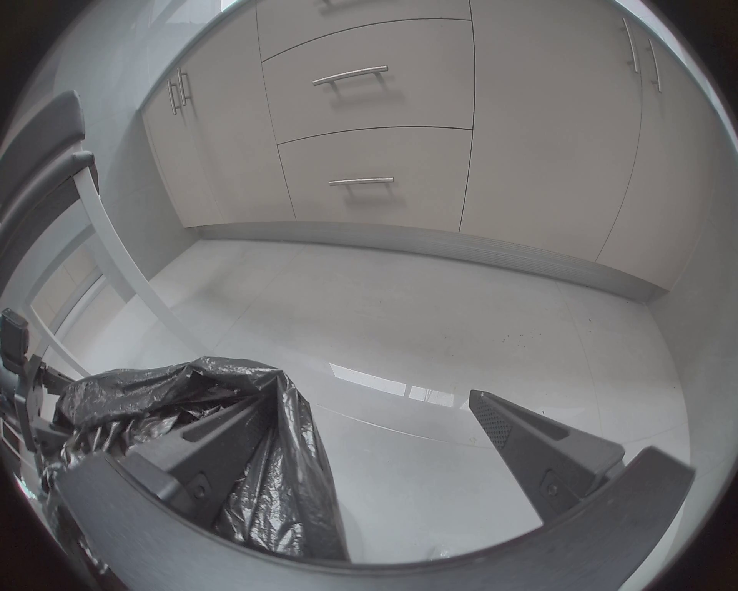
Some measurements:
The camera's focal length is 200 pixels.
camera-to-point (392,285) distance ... 49.1 centimeters
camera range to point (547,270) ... 44.4 centimeters
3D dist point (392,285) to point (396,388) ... 25.6 centimeters
